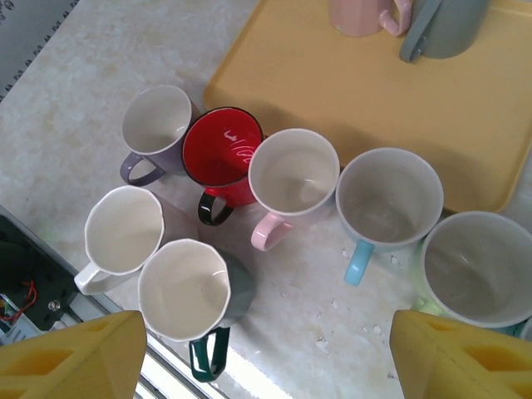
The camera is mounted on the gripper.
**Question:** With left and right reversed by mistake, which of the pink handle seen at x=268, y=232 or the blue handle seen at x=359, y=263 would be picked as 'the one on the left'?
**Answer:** the blue handle

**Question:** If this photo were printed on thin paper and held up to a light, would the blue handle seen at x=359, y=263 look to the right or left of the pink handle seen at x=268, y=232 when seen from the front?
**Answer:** right

